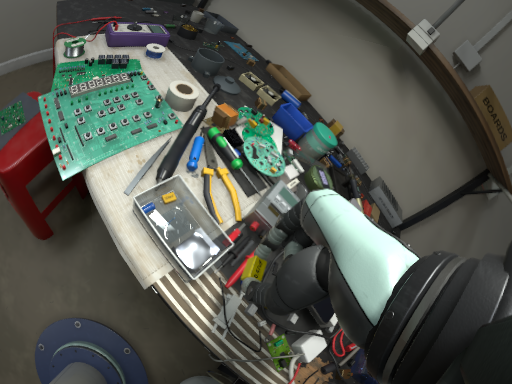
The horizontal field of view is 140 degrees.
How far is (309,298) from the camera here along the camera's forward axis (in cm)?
9.3

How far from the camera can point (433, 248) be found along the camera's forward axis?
68.9cm

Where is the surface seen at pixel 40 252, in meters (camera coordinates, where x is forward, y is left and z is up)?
(0.516, 0.900, -0.253)

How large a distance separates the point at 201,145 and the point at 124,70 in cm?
26.1

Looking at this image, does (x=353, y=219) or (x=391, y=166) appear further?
(x=391, y=166)

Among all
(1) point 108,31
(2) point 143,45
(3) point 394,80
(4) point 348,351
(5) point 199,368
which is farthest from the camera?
(5) point 199,368

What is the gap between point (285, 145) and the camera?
494 mm

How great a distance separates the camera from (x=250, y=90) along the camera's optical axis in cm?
56.5

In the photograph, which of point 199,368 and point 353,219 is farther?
point 199,368

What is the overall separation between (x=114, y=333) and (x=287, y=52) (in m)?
1.34

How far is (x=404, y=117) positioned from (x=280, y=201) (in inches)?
25.49

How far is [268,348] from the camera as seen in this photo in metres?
0.23

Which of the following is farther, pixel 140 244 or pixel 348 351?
pixel 348 351

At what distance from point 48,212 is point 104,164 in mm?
652

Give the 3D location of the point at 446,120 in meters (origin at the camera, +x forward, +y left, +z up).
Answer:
(0.504, -0.687, 0.258)

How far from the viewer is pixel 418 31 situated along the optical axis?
1.013 feet

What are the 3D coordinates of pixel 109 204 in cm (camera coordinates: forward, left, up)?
(22.0, 18.4, -1.6)

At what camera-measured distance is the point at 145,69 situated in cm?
37.2

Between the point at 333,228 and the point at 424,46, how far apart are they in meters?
0.60

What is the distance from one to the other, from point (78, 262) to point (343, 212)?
3.200ft

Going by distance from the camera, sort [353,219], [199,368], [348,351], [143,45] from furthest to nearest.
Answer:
[199,368] → [143,45] → [348,351] → [353,219]

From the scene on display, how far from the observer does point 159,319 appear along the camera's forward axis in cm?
70.3

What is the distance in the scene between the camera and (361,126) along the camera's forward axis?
72.7 centimetres
